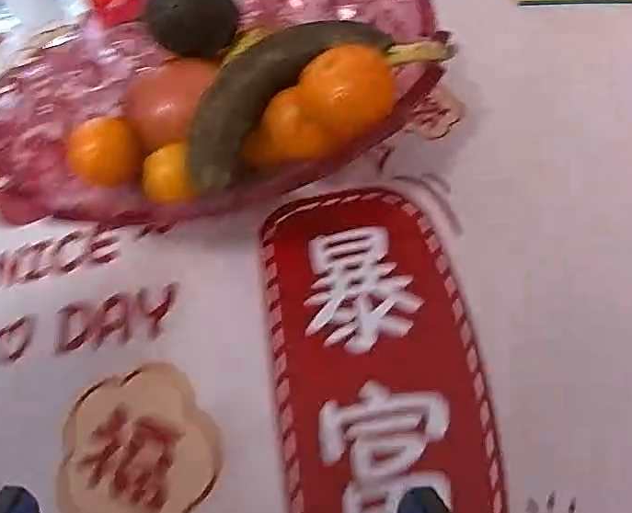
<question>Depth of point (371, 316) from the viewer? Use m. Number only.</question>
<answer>0.27</answer>
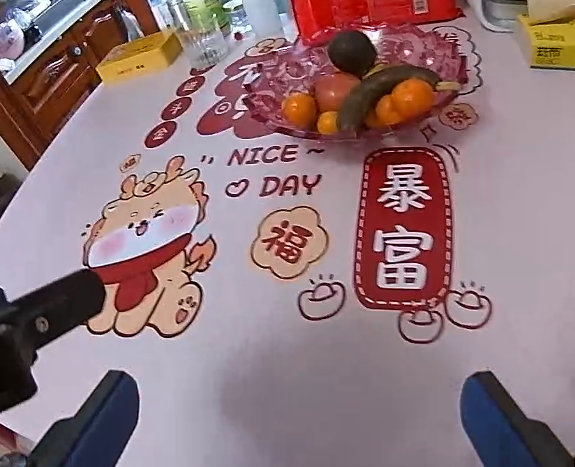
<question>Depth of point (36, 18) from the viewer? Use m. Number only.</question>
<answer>1.43</answer>
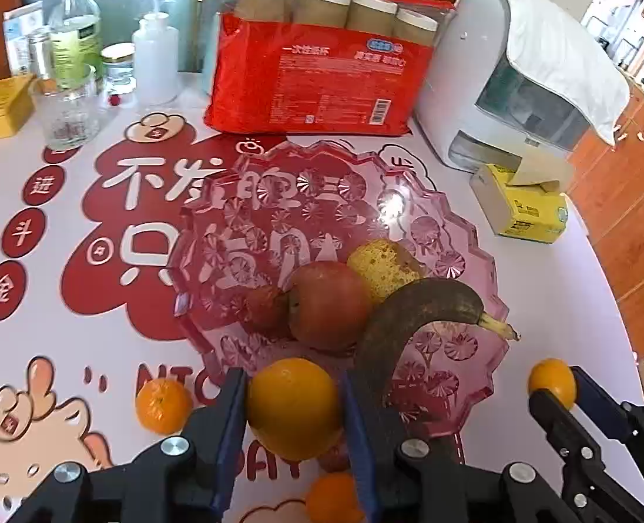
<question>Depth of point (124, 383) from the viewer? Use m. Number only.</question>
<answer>0.23</answer>
